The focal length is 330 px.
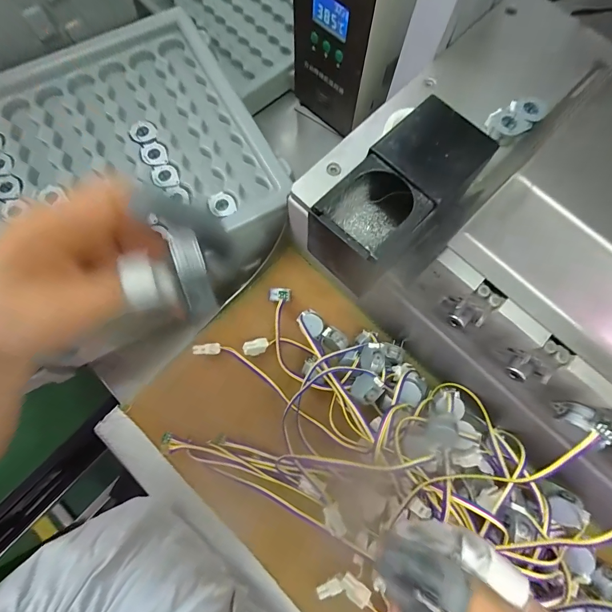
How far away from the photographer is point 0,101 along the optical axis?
362mm

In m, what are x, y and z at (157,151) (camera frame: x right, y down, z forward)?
(-0.154, -0.161, 0.343)

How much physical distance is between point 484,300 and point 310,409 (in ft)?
0.682

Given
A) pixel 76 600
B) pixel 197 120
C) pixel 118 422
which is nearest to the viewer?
pixel 76 600

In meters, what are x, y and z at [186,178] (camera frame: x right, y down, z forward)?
(-0.121, -0.130, 0.335)

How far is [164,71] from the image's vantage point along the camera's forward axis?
377 millimetres

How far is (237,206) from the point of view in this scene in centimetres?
32.7

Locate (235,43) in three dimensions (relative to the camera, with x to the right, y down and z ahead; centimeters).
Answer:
(-11.2, -41.9, 52.4)

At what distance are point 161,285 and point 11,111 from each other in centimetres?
39.2

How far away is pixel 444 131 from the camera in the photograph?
7.88 inches

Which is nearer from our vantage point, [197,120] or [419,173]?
[419,173]

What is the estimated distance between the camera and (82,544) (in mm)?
201

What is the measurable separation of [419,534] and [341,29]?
0.462 m

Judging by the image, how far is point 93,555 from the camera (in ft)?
0.638

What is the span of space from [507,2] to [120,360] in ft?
1.953

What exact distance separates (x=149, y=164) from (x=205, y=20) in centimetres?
37.9

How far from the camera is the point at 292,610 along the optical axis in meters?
0.288

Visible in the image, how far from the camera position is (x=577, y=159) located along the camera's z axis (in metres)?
0.226

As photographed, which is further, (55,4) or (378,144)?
(55,4)

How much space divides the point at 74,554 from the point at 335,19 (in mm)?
514

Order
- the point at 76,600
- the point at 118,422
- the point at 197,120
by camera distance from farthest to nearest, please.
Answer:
1. the point at 197,120
2. the point at 118,422
3. the point at 76,600

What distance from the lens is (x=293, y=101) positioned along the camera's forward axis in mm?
523

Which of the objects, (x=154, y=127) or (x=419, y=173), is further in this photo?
(x=154, y=127)
